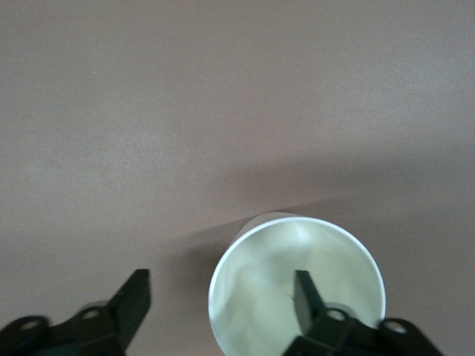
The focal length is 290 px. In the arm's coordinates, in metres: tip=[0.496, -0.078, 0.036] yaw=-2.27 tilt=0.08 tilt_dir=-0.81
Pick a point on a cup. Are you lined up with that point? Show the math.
Cup: at (260, 297)
Spot straight below the gripper: (221, 289)
Error right in the image ≈ 0.025 m
Error up in the image ≈ -0.018 m
Image right, in the arm's axes = (cos(yaw), sin(yaw)) = (cos(-2.27), sin(-2.27)) = (-0.644, -0.765)
Image up, in the arm's axes = (-sin(yaw), cos(yaw)) = (0.765, -0.644)
Move = error right × image right + error up × image up = 0.025 × (-0.644, -0.765) + (-0.018) × (0.765, -0.644) = (-0.030, -0.008) m
Target = tip + move = (0.496, -0.078) + (-0.030, -0.008) = (0.466, -0.086) m
Distance to move = √((-0.030)² + (-0.008)²) = 0.031 m
Lined up (within 0.02 m)? 0.031 ≥ 0.02, so no
